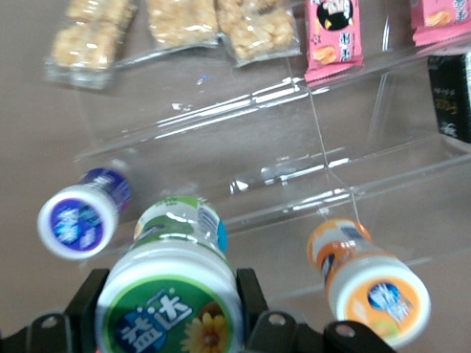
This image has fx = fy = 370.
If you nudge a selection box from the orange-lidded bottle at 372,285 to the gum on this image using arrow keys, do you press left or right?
left

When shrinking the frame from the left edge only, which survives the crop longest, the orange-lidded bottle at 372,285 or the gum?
the orange-lidded bottle

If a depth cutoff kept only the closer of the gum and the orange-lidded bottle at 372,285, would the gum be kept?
yes

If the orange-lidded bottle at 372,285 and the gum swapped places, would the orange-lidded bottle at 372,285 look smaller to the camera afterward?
no

